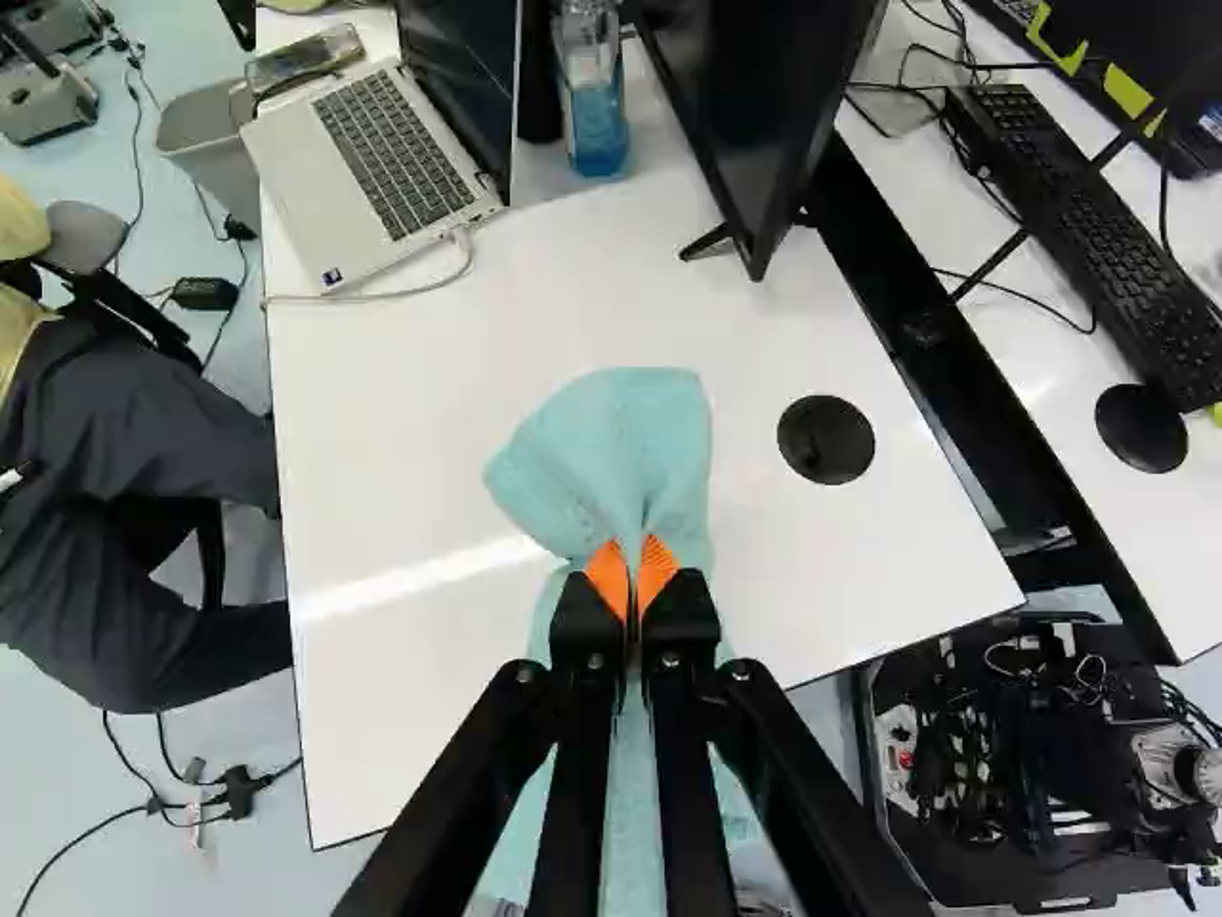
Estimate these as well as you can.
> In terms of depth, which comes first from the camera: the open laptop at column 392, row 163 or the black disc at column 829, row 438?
The black disc, by the look of it.
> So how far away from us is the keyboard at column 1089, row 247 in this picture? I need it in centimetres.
44.7 cm, roughly.
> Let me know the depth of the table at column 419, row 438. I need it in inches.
17.1 in from the camera.
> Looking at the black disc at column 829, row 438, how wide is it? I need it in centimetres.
It's about 9.0 cm across.
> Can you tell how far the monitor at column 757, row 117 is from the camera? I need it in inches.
I'd estimate 13.7 in.
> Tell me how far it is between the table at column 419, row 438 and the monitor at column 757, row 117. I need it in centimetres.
Roughly 39.2 cm.
